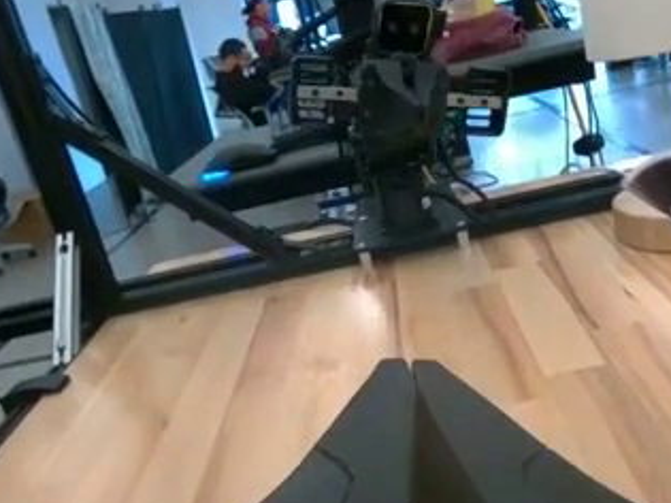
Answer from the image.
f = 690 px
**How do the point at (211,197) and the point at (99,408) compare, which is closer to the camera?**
point at (99,408)

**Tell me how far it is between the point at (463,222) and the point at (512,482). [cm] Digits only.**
68.3

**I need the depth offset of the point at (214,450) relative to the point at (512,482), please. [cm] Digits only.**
40.5

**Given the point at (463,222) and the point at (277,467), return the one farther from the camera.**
point at (463,222)

